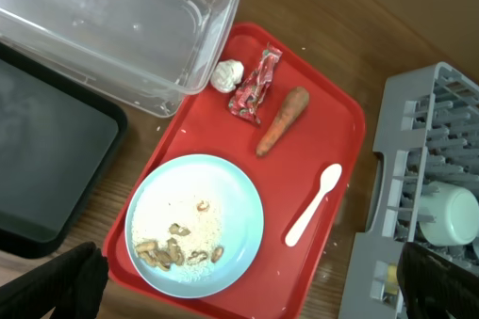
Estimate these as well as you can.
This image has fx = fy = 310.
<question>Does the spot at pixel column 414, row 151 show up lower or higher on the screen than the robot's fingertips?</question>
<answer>higher</answer>
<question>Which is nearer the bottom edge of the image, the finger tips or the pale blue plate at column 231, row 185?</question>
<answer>the finger tips</answer>
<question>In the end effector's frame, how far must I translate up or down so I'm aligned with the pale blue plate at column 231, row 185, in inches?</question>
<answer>down by 6.5in</answer>
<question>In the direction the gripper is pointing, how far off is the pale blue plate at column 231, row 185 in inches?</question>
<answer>11.7in</answer>
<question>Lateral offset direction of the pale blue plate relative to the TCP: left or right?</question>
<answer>left</answer>
